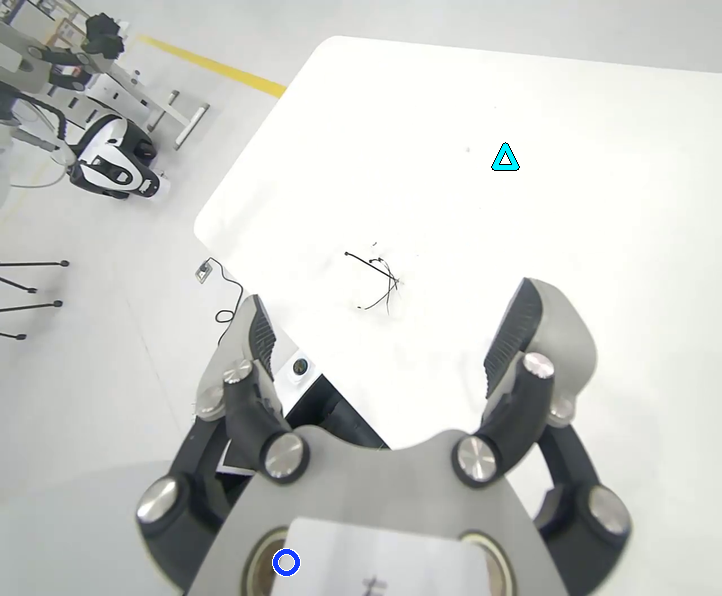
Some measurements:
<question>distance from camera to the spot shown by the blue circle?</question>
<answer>4.3 centimeters.</answer>
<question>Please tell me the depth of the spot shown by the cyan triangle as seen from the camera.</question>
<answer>36.3 centimeters.</answer>
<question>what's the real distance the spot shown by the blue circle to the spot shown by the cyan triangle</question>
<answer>43.8 centimeters.</answer>
